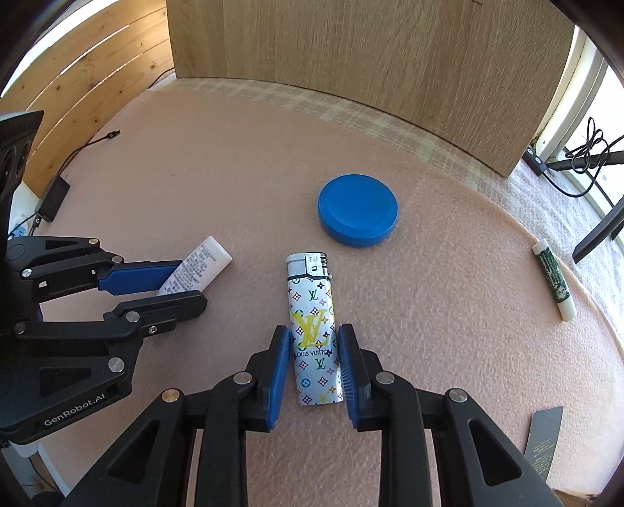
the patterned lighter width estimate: 2.2 cm
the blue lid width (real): 5.0 cm
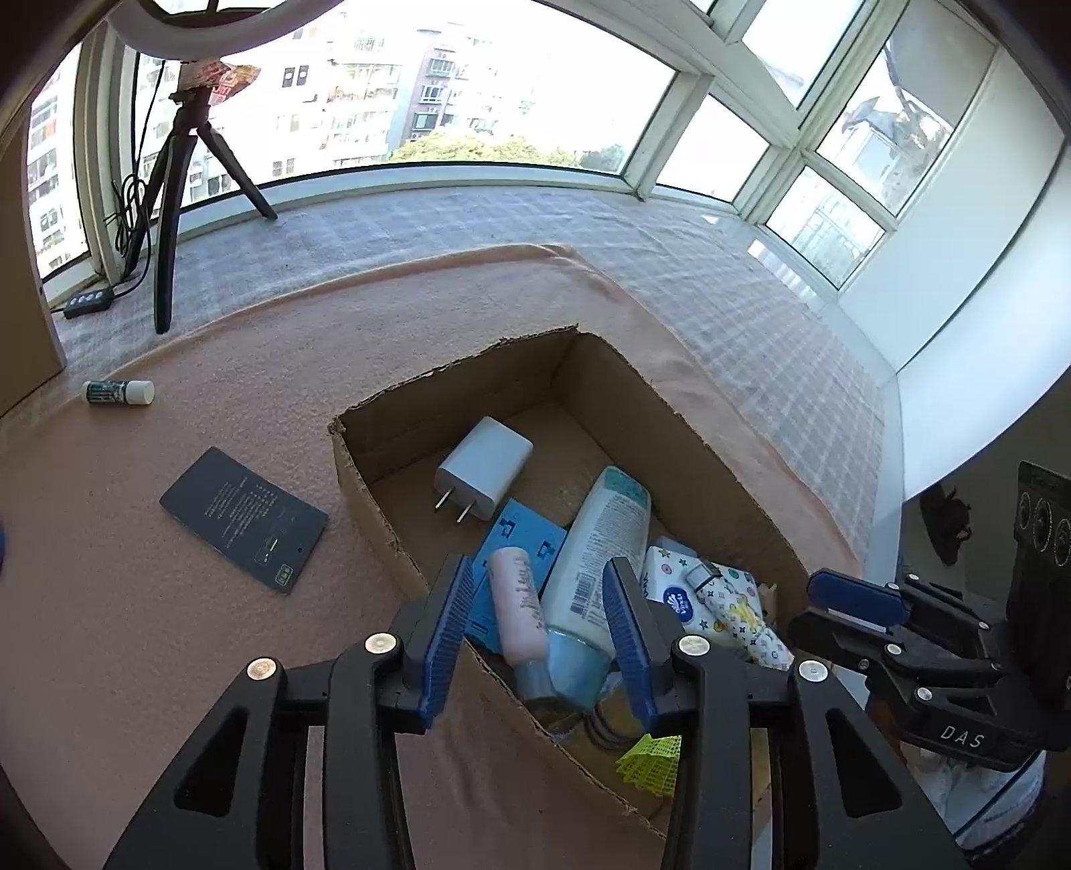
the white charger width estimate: 3.6 cm
